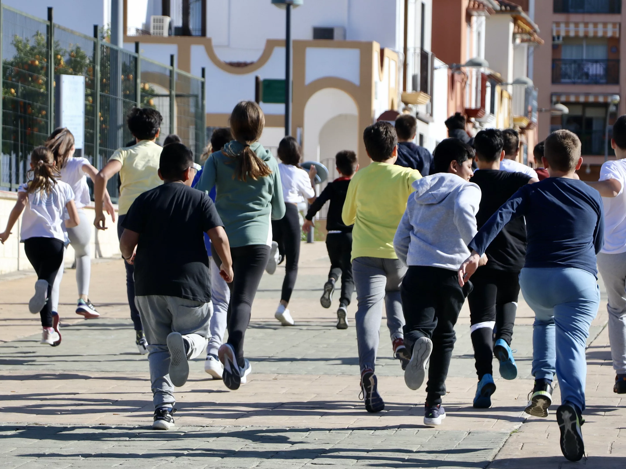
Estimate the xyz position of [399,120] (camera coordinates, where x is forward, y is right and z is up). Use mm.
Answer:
(19789, 694, 919)

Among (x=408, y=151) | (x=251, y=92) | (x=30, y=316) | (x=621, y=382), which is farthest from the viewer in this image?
(x=251, y=92)

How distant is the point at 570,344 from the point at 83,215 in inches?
391

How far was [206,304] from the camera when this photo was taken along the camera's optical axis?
1365cm

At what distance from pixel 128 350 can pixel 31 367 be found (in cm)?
198

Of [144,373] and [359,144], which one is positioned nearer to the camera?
[144,373]

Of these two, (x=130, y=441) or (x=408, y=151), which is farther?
(x=408, y=151)

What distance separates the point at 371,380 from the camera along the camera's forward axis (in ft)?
47.5

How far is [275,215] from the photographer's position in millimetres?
15860

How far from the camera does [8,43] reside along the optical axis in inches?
1276

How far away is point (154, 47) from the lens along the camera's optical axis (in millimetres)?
64965

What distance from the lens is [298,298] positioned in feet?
94.9

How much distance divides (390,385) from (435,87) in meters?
63.1

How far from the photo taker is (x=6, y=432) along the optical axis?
43.7 feet

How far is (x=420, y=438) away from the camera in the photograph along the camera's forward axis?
42.8 ft

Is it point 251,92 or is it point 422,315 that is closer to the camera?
point 422,315

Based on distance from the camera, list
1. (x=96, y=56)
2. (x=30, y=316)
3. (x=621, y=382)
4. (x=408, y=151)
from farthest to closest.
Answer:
1. (x=96, y=56)
2. (x=30, y=316)
3. (x=408, y=151)
4. (x=621, y=382)

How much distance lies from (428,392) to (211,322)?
268 cm

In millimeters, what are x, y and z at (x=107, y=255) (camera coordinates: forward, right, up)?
(40462, -3365, -349)

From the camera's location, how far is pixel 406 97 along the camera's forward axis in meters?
70.5

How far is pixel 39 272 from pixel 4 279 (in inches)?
491

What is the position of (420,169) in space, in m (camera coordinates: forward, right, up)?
(20.44, 0.89, 0.54)

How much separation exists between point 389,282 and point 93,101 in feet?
76.5
